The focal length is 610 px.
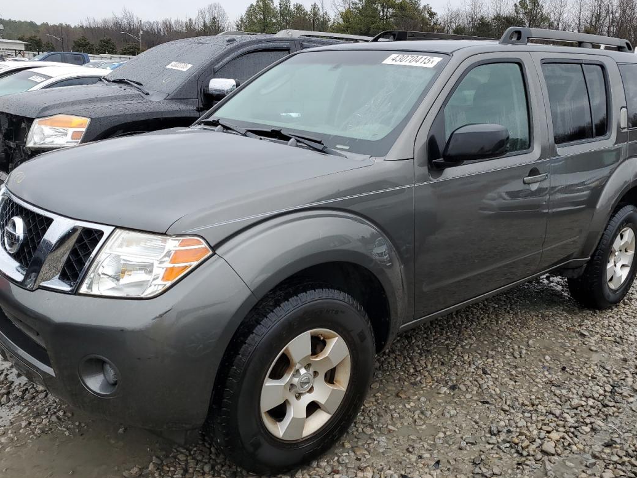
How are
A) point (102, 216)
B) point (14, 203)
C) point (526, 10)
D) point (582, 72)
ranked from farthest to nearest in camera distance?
point (526, 10) → point (582, 72) → point (14, 203) → point (102, 216)

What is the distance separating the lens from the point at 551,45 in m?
3.93

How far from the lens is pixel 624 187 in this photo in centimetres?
415

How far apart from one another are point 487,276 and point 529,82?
1174mm

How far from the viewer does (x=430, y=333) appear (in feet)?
13.4

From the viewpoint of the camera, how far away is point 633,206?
445cm

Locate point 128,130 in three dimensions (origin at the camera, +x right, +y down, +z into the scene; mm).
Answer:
(-1684, -968, 5495)

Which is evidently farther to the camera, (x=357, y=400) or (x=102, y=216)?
(x=357, y=400)

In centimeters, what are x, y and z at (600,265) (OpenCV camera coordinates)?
(199, 19, 423)

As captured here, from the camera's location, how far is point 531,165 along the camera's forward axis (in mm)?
3420

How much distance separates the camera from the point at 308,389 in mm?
2565

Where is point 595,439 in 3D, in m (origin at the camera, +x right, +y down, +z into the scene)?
(1.37, 0.99, 2.96)

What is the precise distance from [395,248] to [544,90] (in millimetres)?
1585

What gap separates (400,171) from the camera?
280 cm

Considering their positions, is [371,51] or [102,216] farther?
[371,51]

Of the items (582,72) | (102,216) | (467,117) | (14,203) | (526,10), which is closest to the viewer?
(102,216)

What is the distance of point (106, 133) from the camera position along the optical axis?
5388 mm

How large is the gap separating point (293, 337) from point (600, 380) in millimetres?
2145

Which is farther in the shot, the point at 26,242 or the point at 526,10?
the point at 526,10

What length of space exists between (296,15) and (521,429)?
72.5 meters

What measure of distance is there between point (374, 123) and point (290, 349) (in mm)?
1232

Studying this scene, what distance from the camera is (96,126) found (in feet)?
17.5

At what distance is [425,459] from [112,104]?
435 cm
